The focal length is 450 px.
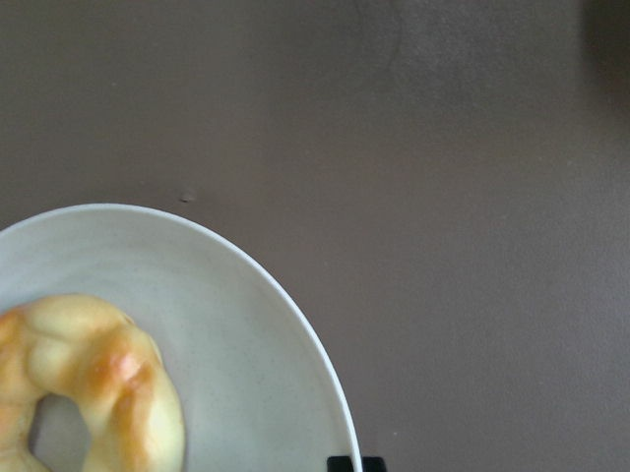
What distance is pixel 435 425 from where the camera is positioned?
0.171 metres

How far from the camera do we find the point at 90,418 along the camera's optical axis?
0.154 meters

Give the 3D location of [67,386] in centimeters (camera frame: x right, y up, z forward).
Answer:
(-8.8, -5.4, 16.0)

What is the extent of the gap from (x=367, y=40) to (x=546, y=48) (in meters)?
0.070

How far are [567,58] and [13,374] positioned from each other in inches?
9.37

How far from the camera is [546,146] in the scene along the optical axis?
0.174 meters

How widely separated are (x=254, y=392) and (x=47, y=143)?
5.61 inches

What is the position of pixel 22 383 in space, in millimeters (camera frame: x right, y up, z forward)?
(-106, -54, 164)

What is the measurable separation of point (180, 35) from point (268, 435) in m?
0.168

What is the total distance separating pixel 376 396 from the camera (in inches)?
6.88

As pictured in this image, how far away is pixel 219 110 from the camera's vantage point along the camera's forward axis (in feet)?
0.632

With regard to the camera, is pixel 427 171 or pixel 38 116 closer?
pixel 427 171

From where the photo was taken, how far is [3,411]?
0.168m

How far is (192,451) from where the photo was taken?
0.170 metres

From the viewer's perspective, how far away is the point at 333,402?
0.529 feet

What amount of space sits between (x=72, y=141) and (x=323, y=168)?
0.112 m

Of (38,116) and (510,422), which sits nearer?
(510,422)

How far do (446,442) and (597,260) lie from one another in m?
0.088

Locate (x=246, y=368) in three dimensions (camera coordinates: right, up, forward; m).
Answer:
(-0.026, -0.050, 0.171)

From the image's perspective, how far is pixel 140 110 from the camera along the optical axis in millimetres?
197

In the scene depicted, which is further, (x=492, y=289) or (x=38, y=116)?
(x=38, y=116)
